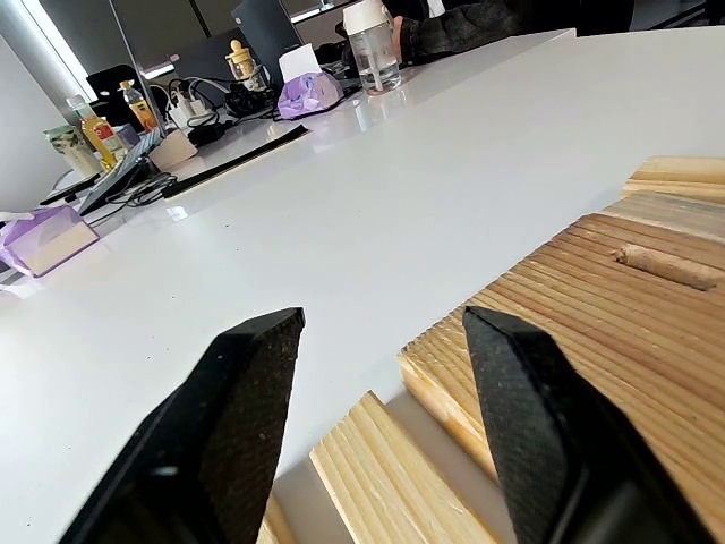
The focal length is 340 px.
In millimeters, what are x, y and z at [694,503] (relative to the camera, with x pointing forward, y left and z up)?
(86, -83, -54)

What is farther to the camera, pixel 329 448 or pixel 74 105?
pixel 74 105

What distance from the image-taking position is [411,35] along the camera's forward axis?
31.48 inches

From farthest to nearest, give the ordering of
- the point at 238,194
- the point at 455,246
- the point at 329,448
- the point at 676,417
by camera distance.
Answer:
1. the point at 238,194
2. the point at 455,246
3. the point at 329,448
4. the point at 676,417

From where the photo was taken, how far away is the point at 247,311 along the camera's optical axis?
0.259m

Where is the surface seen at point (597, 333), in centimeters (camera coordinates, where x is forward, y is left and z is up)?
(13.2, -8.6, -1.6)

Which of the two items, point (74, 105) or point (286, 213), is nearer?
point (286, 213)

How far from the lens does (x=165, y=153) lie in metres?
0.743

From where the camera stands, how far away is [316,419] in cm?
16.9

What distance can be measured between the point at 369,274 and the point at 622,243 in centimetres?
14.8

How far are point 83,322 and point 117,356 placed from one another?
10.0 cm

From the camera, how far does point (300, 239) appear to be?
325 mm

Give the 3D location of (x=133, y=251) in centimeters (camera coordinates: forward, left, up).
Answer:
(43.1, 29.8, 5.3)

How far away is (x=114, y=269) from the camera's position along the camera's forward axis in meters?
0.400

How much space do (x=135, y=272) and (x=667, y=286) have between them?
44.7 centimetres

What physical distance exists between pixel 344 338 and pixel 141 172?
74.8 centimetres

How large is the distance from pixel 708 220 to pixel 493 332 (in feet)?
0.527

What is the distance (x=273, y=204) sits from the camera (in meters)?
0.415

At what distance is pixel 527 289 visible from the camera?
160 mm

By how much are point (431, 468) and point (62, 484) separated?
0.651ft

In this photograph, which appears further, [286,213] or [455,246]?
[286,213]

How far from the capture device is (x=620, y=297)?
0.142 metres

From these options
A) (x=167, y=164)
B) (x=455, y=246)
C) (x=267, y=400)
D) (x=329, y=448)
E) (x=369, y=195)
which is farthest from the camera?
(x=167, y=164)
